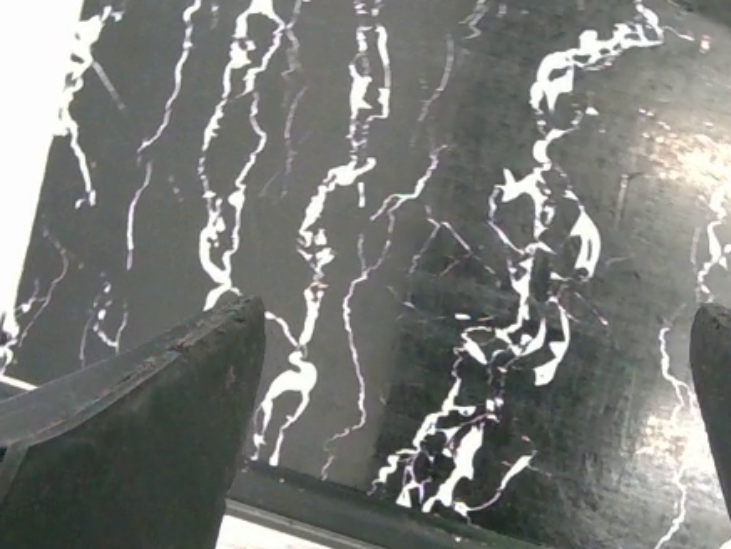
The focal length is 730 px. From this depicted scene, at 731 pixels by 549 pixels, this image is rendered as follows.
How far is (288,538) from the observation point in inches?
14.30

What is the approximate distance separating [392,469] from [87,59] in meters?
0.258

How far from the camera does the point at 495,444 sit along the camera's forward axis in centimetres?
32.5

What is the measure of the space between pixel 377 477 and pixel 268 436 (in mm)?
57

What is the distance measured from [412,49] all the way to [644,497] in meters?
0.227

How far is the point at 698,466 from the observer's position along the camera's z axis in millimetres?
295

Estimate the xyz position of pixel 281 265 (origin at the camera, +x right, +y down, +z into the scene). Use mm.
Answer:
(-38, -5, 358)

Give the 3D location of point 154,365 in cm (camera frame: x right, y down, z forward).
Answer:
(-2.9, 1.3, 11.0)

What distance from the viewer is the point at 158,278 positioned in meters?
0.381

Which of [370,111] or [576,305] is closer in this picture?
[576,305]

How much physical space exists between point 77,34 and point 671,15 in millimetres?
298

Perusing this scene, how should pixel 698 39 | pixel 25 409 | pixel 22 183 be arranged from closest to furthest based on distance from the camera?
pixel 25 409 < pixel 698 39 < pixel 22 183

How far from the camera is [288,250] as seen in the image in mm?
357

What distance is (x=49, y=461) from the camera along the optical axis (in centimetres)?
8.5

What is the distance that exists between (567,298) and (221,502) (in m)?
0.213

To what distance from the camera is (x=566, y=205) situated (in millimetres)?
312

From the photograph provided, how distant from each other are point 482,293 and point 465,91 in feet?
0.305

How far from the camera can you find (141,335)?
384 mm

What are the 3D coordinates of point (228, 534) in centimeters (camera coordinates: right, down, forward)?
(-6.4, 12.5, 37.2)

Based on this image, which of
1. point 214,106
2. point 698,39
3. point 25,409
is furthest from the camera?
point 214,106

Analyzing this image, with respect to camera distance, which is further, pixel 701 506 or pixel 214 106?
pixel 214 106

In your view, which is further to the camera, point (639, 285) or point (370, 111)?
point (370, 111)

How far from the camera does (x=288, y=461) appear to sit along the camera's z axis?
14.12 inches
